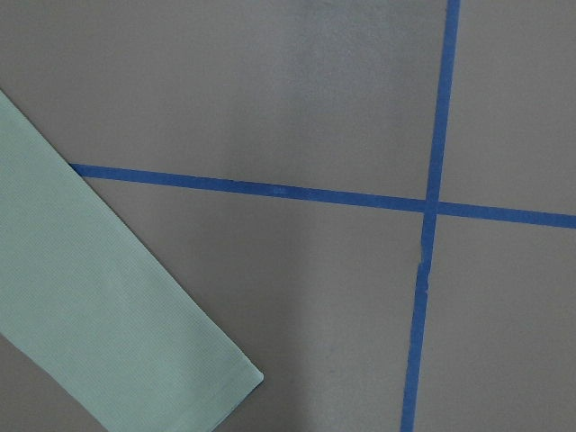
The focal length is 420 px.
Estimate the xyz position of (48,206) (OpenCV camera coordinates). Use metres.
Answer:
(-0.203, -0.007, 0.350)

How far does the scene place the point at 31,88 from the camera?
354 mm

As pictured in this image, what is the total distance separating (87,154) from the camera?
34.9 cm

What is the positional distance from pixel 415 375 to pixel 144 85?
0.322m

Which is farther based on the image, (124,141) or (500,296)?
(124,141)

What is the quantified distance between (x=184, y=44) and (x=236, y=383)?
28.1 cm

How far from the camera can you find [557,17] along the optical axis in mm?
323

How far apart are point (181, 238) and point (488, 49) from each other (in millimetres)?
288

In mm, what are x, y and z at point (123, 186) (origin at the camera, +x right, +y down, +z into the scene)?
(-138, -23, 347)

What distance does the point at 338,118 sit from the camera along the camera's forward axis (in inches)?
13.16

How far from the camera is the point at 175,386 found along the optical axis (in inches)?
13.39

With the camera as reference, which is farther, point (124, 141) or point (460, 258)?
point (124, 141)

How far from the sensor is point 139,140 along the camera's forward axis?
0.346 meters

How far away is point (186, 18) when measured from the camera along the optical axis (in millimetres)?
345

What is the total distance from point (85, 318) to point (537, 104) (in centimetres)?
40.2

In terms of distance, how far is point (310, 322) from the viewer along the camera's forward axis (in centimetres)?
33.3

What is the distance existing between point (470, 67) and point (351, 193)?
13.6 centimetres

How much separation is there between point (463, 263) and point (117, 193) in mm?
286

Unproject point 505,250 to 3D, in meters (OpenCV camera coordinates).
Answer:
(0.168, 0.028, 0.324)

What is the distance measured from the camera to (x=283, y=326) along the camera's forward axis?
335 millimetres
